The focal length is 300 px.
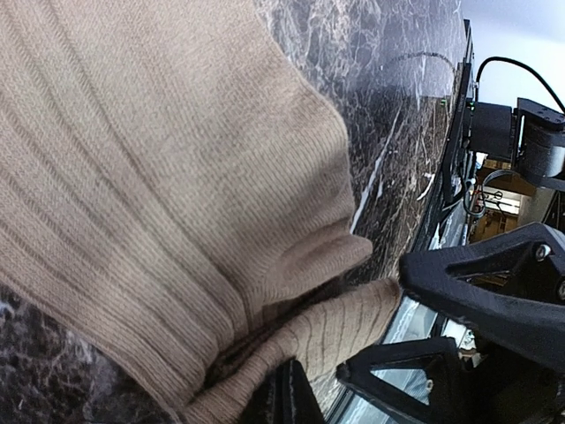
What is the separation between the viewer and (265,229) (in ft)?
0.261

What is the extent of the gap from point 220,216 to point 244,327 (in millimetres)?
36

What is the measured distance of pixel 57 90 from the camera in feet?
0.117

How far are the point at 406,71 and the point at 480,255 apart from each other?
0.111 m

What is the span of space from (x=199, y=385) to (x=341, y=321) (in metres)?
0.049

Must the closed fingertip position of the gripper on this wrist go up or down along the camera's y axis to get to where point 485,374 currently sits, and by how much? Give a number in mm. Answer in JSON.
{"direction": "down", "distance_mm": 26}

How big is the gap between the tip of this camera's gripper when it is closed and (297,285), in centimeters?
3.2

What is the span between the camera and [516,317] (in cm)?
6.8

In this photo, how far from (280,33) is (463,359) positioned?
17.1cm

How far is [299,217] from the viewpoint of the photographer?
89 mm

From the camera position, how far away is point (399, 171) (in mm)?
166

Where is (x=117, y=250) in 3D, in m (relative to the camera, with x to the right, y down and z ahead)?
(-0.029, 0.007, 0.051)

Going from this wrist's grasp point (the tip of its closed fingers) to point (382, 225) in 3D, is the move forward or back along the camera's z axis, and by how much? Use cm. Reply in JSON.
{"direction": "forward", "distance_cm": 7.0}

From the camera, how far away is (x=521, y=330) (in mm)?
66

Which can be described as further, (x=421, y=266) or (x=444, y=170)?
(x=444, y=170)

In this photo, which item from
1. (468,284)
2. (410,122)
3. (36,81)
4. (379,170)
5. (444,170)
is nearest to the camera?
(36,81)

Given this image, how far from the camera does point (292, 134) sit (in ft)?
0.252

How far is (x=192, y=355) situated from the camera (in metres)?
0.068

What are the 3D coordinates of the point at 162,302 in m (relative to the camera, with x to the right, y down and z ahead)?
(-0.024, 0.019, 0.060)

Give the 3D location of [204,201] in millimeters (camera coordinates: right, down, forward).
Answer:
(-15, -2, 64)

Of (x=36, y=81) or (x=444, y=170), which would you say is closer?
(x=36, y=81)

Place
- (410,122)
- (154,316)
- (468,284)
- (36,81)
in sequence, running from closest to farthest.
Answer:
(36,81)
(154,316)
(468,284)
(410,122)

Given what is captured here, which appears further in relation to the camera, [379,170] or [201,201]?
[379,170]

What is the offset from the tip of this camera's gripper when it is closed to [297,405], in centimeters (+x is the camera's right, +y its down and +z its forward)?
(0.3, -0.7, -2.8)

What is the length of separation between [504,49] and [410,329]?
479mm

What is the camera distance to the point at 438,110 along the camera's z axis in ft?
0.734
